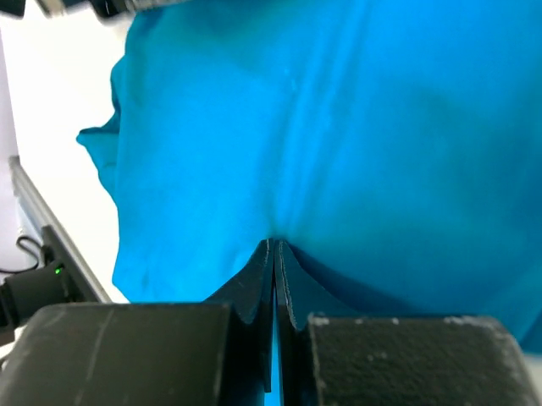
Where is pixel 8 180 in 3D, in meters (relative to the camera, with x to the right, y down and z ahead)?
(-0.476, -0.049, 0.582)

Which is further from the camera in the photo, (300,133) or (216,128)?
(216,128)

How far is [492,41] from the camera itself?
0.084m

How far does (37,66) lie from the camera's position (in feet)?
1.197

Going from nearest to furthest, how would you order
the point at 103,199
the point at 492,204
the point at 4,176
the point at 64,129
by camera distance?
the point at 492,204
the point at 103,199
the point at 64,129
the point at 4,176

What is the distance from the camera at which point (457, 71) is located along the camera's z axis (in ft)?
0.294

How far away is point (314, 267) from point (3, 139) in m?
0.634

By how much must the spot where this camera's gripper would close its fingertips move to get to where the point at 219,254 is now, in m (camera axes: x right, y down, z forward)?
(-0.028, 0.005, 0.018)

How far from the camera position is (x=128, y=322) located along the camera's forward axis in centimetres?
3.3

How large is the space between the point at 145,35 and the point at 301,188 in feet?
0.398

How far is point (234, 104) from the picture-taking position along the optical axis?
0.474ft

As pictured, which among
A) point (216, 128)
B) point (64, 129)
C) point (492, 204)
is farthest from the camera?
point (64, 129)

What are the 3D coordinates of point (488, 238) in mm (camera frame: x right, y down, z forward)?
(60, 9, 94)

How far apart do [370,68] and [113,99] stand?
17.3cm

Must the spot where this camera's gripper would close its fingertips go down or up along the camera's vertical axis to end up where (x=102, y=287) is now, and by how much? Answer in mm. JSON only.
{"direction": "down", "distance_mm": 69}

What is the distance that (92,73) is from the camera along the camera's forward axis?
10.43 inches

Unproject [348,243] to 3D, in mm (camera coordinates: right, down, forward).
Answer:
(26, 13, 122)

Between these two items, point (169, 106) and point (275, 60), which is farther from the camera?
point (169, 106)

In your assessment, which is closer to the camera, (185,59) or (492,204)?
(492,204)

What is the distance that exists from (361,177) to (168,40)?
120 mm

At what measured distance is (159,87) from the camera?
17.3cm

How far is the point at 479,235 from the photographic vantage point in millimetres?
95

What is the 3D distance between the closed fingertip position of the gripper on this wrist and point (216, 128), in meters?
0.061

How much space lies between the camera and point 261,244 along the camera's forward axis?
136 mm

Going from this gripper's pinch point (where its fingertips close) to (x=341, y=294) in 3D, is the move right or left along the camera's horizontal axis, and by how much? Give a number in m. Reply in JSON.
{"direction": "right", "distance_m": 0.026}

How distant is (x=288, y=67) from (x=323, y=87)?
18 mm

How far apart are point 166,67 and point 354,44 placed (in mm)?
103
